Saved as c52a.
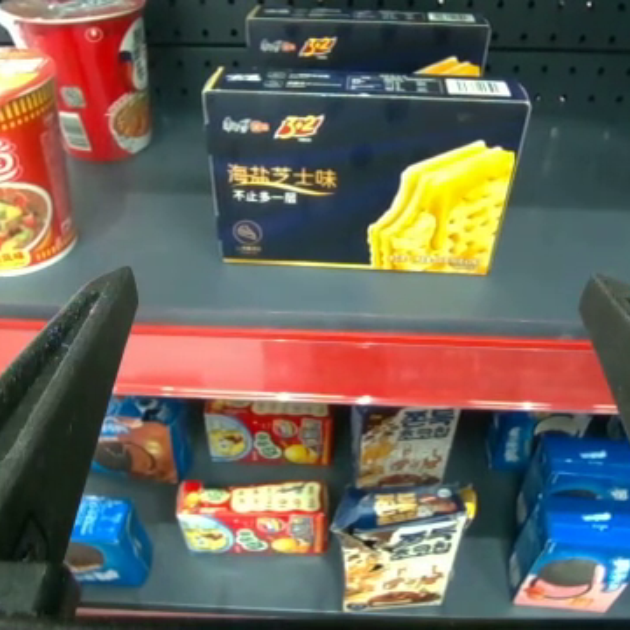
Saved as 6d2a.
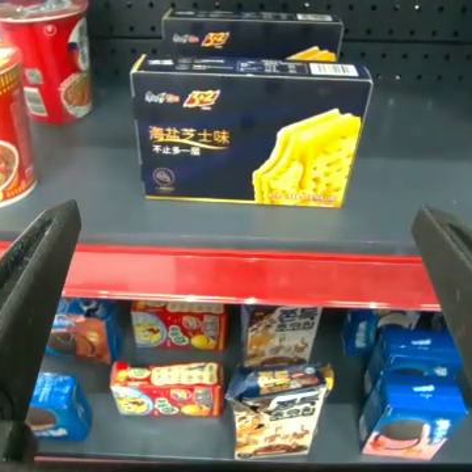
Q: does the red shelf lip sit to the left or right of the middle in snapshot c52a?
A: Left
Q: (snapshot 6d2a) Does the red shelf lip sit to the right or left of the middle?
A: Left
